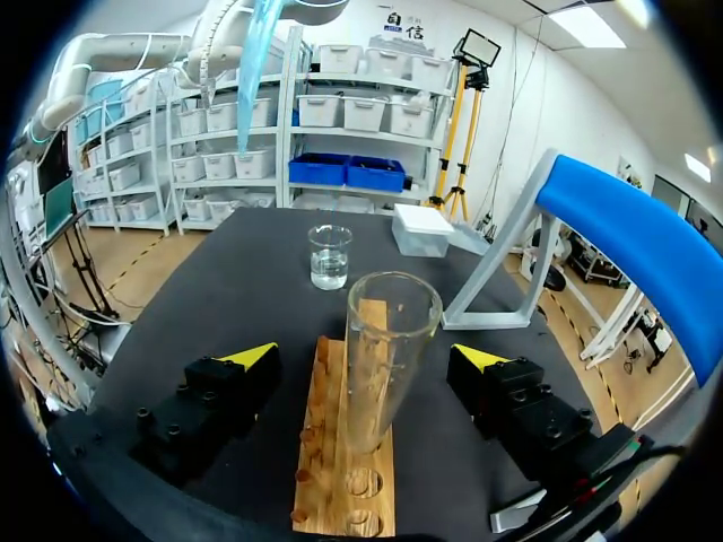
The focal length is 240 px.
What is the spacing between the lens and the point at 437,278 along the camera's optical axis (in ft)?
1.39

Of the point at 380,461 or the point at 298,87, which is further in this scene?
the point at 298,87

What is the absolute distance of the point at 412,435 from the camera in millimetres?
189

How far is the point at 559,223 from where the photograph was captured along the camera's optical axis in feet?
0.75

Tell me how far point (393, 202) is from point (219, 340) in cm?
210.6

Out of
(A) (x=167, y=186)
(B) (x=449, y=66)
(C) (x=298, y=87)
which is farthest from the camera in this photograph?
(A) (x=167, y=186)

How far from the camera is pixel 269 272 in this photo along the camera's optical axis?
383 millimetres

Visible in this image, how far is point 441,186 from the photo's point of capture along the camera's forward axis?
161.0 centimetres

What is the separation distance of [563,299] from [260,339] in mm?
2500

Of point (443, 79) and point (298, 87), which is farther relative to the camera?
point (298, 87)

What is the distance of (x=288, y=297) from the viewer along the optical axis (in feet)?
1.12

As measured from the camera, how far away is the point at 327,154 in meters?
2.01

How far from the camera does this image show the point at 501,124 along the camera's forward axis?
180.8 cm

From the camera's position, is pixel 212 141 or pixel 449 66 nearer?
pixel 449 66

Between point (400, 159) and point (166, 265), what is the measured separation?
2.30 meters

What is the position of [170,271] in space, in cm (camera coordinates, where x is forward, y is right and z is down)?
(141.2, -155.2, 6.2)

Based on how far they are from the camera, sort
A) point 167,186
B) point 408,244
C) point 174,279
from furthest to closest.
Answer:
point 167,186 > point 408,244 > point 174,279

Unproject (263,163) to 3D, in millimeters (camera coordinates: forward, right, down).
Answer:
(1633, -806, -791)

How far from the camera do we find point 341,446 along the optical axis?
114 mm

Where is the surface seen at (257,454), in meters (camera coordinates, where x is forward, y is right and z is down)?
(0.150, -0.102, 0.177)

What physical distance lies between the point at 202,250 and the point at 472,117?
1951mm

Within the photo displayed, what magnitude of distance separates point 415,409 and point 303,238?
1.293ft

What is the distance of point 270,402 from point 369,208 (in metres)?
1.89
